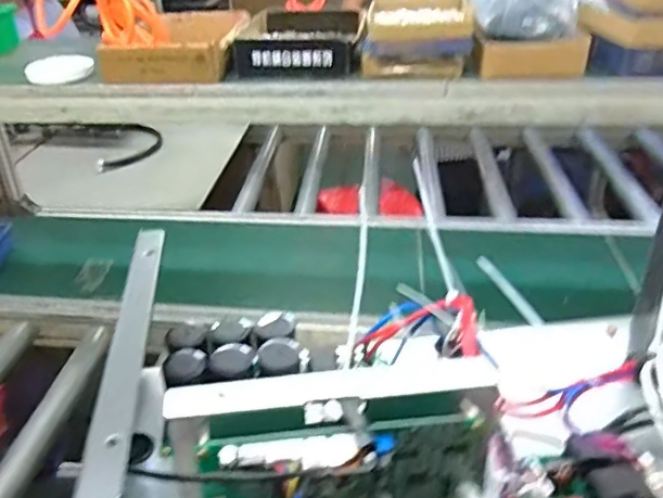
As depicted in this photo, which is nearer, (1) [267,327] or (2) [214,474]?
(2) [214,474]

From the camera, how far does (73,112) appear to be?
88.2 centimetres

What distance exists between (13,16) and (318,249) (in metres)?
0.72

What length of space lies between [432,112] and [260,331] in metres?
0.47

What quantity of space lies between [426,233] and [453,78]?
507mm

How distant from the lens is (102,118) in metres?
0.89

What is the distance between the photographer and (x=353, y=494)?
332 mm

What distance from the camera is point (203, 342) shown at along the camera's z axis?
48.8 centimetres

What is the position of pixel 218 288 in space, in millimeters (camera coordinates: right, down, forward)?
(-222, 76, 1167)

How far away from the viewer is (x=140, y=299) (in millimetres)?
384

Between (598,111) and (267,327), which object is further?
(598,111)

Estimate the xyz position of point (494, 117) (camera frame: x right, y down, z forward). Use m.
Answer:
(0.220, -0.179, 0.832)

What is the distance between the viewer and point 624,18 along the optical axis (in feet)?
2.53

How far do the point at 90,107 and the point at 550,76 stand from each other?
656 mm

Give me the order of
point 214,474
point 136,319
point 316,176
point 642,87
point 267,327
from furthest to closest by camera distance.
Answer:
point 316,176
point 642,87
point 267,327
point 136,319
point 214,474

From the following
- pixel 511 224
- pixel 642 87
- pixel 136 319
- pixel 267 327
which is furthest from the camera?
pixel 511 224

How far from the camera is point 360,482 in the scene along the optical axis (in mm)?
329

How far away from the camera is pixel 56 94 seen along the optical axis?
855 mm

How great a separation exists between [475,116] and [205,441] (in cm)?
64.9

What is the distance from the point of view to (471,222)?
4.332ft

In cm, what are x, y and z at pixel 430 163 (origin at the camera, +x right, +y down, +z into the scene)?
(26.6, -23.4, 165.1)

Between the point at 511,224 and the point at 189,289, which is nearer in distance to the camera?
the point at 189,289

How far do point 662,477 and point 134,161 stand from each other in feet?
5.08
